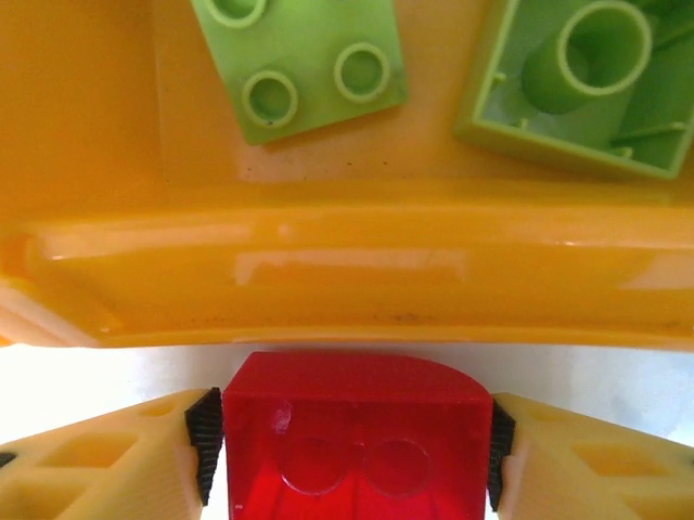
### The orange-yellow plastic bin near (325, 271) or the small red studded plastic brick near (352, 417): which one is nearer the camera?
The orange-yellow plastic bin is nearer the lens.

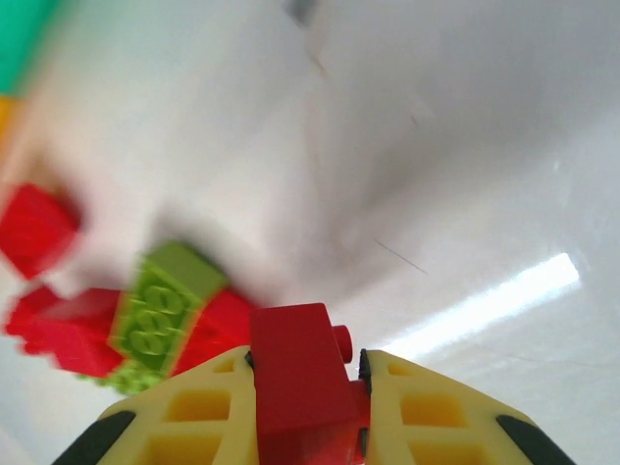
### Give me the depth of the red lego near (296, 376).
That's 3.0 inches.

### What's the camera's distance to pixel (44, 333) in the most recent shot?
Estimated at 7.7 inches.

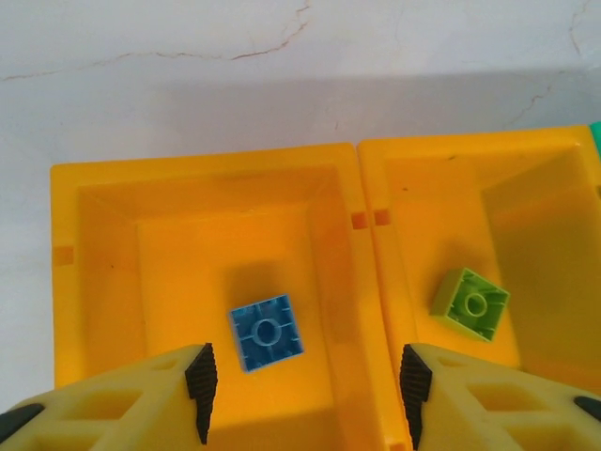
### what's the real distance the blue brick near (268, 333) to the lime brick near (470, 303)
Just about 4.6 inches.

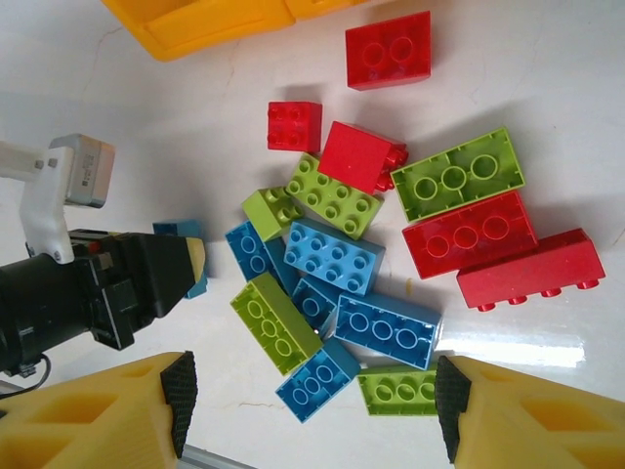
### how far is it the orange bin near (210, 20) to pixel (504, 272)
Around 9.1 inches.

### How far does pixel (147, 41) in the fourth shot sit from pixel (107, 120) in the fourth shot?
About 5.1 inches apart.

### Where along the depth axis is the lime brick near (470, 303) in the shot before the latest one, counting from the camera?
Estimated at 8.3 inches.

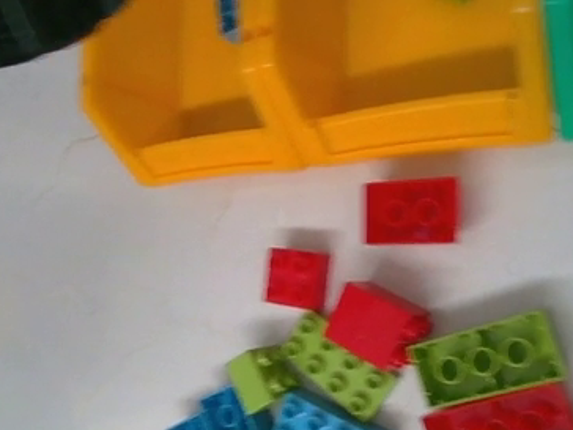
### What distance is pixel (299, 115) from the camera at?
Estimated at 12.1 inches.

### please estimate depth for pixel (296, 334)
13.8 inches.

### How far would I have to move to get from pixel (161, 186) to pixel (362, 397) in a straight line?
It comes to 7.8 inches.

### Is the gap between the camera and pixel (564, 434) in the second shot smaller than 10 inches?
Yes.

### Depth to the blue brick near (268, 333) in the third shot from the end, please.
I'd estimate 7.4 inches.

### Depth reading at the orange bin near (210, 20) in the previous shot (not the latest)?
9.6 inches from the camera.

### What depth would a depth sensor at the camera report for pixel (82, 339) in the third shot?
Estimated at 5.0 inches.

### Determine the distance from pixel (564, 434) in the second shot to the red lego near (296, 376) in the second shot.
roughly 4.9 inches

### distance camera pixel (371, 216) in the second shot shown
Pixel (371, 216) in the second shot shown sits about 5.3 inches away.

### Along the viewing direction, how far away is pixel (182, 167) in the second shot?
I'd estimate 6.2 inches.

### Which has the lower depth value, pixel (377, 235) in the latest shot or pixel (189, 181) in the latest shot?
Going with pixel (377, 235) in the latest shot.

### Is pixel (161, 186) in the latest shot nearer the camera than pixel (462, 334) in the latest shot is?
No.

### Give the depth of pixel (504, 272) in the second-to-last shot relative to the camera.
Roughly 7.7 inches from the viewpoint.

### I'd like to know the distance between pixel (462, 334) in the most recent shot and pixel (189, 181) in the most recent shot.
They're about 8.0 inches apart.

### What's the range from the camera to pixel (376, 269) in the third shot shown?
It's roughly 5.8 inches from the lens.

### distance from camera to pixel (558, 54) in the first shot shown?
2.5 inches.

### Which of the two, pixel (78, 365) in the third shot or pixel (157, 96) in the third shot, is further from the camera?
That's pixel (157, 96) in the third shot.

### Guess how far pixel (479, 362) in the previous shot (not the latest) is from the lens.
Close to 3.3 inches.

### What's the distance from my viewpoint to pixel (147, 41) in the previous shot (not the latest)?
Estimated at 10.5 inches.

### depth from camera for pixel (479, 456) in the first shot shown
The camera is 3.0 inches from pixel (479, 456) in the first shot shown.

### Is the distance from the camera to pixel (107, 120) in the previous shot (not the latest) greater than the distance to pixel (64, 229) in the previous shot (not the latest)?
Yes.

